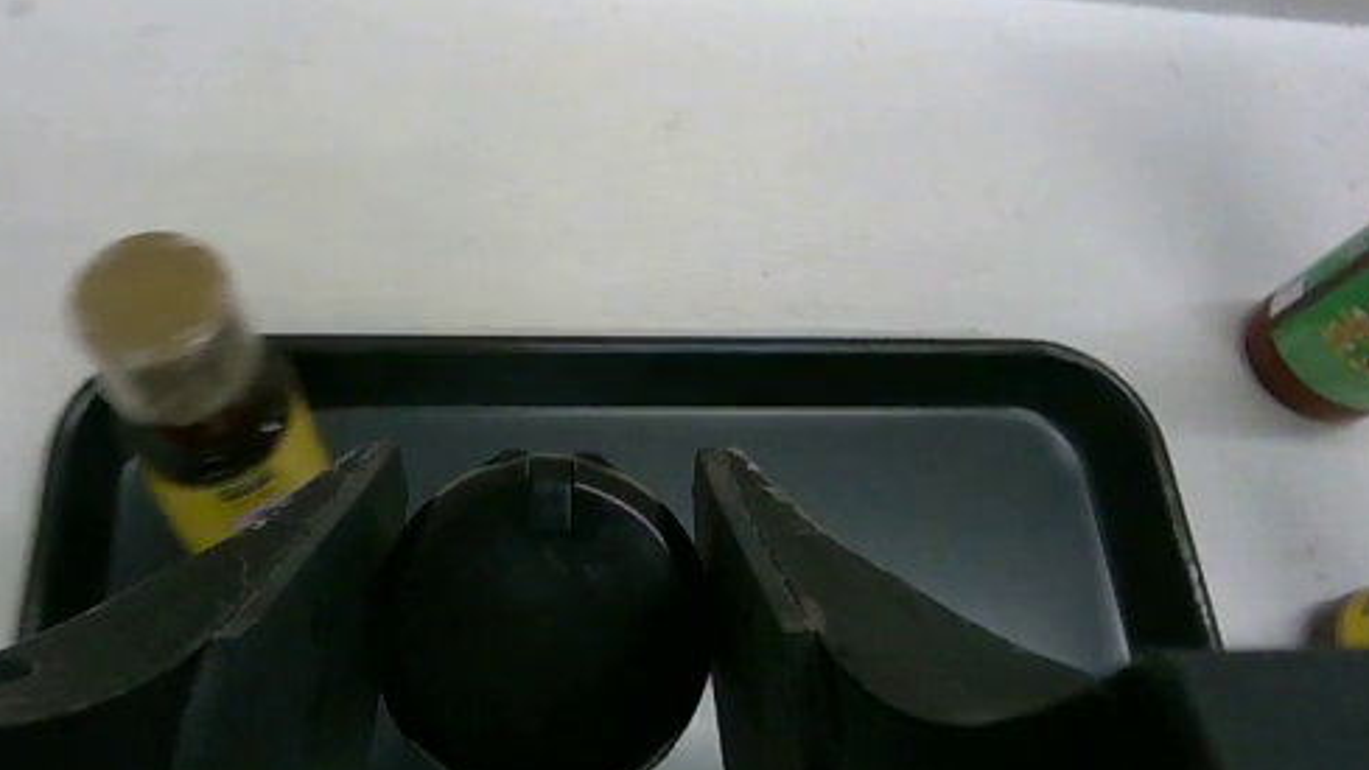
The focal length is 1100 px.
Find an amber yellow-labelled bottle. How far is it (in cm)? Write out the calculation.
Position in the image: (214, 407)
Opposite edges: (118, 416), (263, 344)
Apparent size = √((263 − 118)² + (416 − 344)²) = 162 px
Real size ≈ 3.1 cm
Distance from the camera = focal length × real size / apparent size = 1100 × 3.1 / 162 = 21.0 cm
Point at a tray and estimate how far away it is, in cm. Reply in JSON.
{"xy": [998, 474], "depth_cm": 36.3}
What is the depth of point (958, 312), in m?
0.390
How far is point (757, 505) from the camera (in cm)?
11.6
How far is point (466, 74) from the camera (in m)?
0.411
